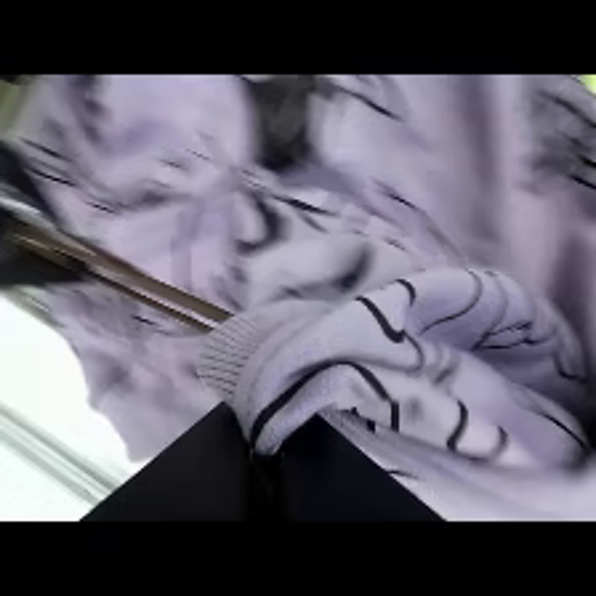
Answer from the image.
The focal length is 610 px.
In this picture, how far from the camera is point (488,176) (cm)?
31.4 cm
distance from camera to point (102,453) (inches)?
17.4 in
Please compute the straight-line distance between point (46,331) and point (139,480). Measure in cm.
31.8 cm
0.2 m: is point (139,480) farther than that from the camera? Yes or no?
no
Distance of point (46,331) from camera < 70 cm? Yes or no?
yes
